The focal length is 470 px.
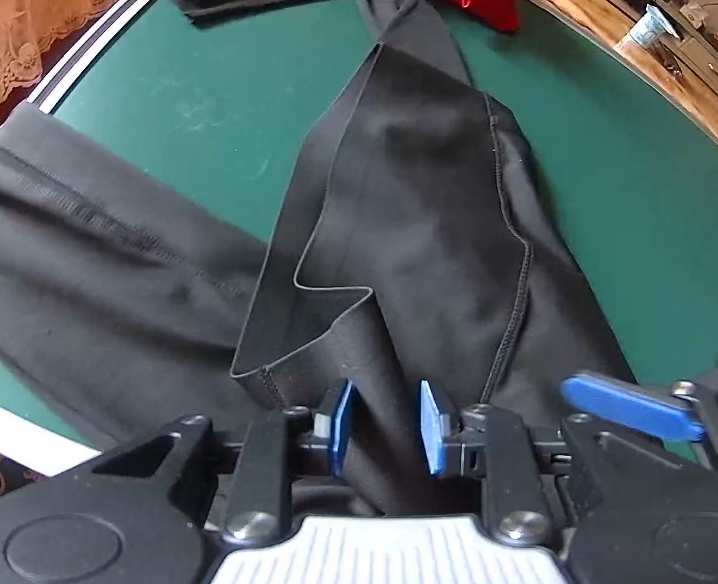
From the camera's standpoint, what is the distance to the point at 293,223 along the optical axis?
0.222 metres

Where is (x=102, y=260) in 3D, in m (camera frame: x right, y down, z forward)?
(-0.116, -0.013, 0.186)

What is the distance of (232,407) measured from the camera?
182 millimetres

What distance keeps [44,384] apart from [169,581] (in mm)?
159

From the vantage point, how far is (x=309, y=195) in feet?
0.758

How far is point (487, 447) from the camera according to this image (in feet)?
0.265

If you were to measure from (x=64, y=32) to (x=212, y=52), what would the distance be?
51.2cm

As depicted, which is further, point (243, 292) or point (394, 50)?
point (394, 50)

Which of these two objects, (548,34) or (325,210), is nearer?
(325,210)

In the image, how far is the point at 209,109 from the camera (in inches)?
9.42

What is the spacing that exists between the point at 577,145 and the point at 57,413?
16.01 inches

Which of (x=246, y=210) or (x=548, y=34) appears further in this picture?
(x=548, y=34)

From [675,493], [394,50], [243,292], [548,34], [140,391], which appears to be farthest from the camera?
[548,34]

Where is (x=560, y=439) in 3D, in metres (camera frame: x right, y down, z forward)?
(0.040, 0.031, 0.084)

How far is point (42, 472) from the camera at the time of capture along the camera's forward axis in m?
0.149

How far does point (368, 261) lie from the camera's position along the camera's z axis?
8.87 inches

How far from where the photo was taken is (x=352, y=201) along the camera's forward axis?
235mm

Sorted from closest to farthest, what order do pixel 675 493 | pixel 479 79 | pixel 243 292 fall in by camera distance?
pixel 675 493, pixel 243 292, pixel 479 79

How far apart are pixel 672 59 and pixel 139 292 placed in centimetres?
88.9

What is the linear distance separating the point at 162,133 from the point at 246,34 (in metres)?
0.103

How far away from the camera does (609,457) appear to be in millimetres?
72

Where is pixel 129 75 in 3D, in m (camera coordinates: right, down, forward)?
(-0.139, -0.126, 0.229)

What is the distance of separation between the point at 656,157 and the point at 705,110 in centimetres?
42.9
